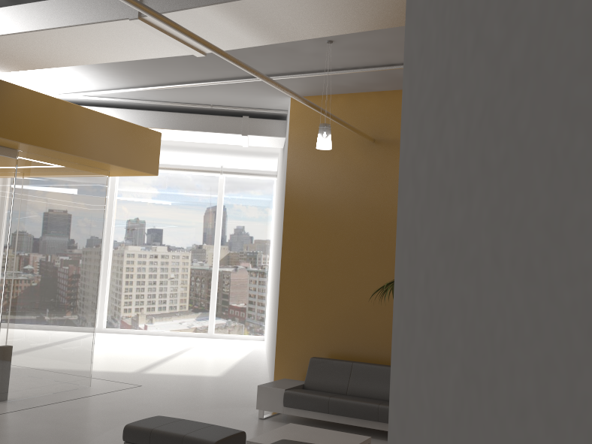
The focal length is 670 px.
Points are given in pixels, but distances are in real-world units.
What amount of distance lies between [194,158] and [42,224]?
24.7ft

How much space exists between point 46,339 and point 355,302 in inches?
170

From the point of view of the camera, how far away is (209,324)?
694 inches

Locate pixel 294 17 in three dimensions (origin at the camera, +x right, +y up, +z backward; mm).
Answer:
(-16, 1730, -5582)

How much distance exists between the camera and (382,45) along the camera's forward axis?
24.5 feet

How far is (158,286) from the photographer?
1766cm

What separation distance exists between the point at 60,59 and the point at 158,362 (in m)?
7.29

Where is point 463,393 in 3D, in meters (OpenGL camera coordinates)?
(0.29, -0.29, -1.16)

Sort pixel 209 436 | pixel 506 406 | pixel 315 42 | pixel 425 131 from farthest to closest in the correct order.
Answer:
pixel 315 42, pixel 209 436, pixel 425 131, pixel 506 406

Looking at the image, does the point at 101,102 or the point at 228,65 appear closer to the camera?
the point at 228,65

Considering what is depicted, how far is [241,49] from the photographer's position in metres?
7.92

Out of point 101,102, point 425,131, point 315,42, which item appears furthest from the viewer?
point 101,102

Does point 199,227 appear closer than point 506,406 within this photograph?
No

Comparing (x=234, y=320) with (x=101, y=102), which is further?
(x=234, y=320)

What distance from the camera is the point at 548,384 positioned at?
2.73 ft

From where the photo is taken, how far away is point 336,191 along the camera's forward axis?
31.3ft

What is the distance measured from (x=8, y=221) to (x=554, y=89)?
888 centimetres

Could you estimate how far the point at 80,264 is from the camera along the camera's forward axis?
987 cm

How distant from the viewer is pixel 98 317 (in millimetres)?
17501

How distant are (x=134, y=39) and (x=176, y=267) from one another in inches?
468

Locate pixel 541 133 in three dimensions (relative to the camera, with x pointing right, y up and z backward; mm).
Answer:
(329, 119, -887)

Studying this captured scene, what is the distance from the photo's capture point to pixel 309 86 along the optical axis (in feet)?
30.7

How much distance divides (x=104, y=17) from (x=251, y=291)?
1245 centimetres
